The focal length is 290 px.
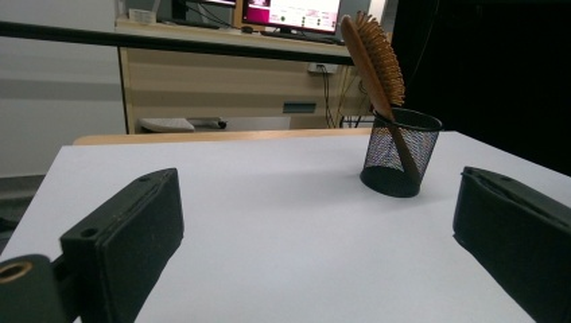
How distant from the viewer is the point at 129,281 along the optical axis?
2.60 inches

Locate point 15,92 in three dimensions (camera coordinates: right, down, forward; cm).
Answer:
(-105.4, -27.0, 112.9)

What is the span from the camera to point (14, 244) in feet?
0.76

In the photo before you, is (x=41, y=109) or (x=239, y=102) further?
(x=239, y=102)

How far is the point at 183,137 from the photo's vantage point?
531 millimetres

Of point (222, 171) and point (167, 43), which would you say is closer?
point (222, 171)

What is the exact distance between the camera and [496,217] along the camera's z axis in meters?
0.08

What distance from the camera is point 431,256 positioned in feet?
0.93

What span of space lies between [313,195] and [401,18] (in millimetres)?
1405

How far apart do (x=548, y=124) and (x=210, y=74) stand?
148.3cm

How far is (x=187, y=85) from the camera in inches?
55.94

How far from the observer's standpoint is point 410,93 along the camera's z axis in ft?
5.00

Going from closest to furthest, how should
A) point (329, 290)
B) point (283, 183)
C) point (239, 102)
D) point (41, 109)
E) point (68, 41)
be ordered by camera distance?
point (329, 290) → point (283, 183) → point (68, 41) → point (41, 109) → point (239, 102)

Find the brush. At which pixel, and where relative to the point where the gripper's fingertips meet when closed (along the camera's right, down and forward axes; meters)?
(371, 58), offset (0.086, -0.123, 0.214)

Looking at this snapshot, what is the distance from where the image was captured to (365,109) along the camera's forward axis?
193.1 cm

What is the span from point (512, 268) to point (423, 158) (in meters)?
0.32

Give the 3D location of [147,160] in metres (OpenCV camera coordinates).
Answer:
(-0.185, -0.001, 0.387)

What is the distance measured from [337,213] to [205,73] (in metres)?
1.28
